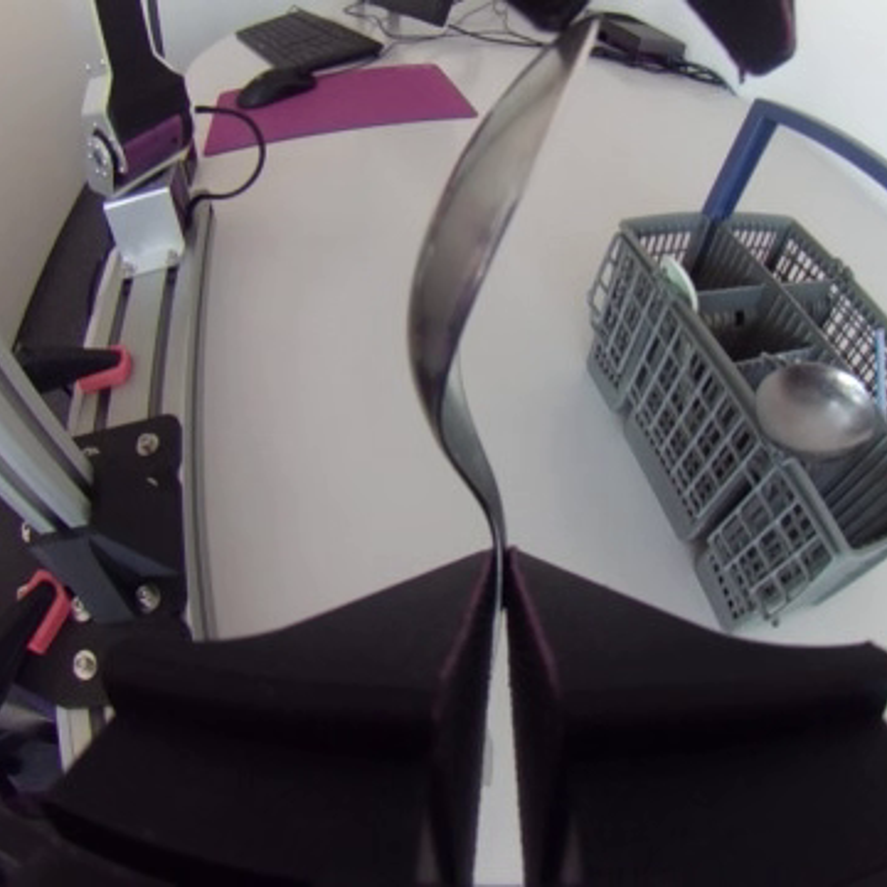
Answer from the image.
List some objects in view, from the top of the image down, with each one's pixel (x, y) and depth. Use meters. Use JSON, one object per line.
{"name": "black power adapter", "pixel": [629, 35], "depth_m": 0.911}
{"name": "black keyboard", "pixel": [301, 40], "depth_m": 0.808}
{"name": "black computer mouse", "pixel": [269, 87], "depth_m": 0.628}
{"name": "purple mat", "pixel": [412, 92], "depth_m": 0.689}

